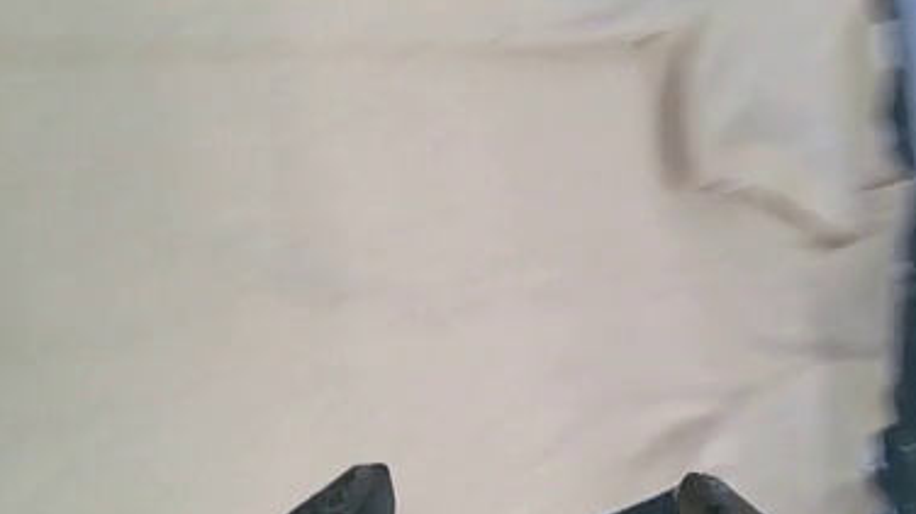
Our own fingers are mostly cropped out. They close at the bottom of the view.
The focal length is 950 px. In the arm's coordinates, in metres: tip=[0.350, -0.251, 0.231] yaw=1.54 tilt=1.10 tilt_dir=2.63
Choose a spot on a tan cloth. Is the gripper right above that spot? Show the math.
Tan cloth: pixel (242, 140)
Spot straight below the gripper: (92, 450)
Offset right in the picture ≈ 0.047 m
Offset up in the picture ≈ 0.112 m
Picture right, in the arm's axes = (cos(yaw), sin(yaw)) = (cos(1.54), sin(1.54)) = (0.031, 1.000)
Picture up, in the arm's axes = (-sin(yaw), cos(yaw)) = (-1.000, 0.031)
Move = offset right × picture right + offset up × picture up = 0.047 × (0.031, 1.000) + 0.112 × (-1.000, 0.031) = (-0.111, 0.050) m
Goal = tip + move = (0.350, -0.251) + (-0.111, 0.050) = (0.239, -0.201) m
Distance to move = √((-0.111)² + 0.050²) = 0.122 m
Lined up (within 0.02 m)? 0.122 ≥ 0.02, so no
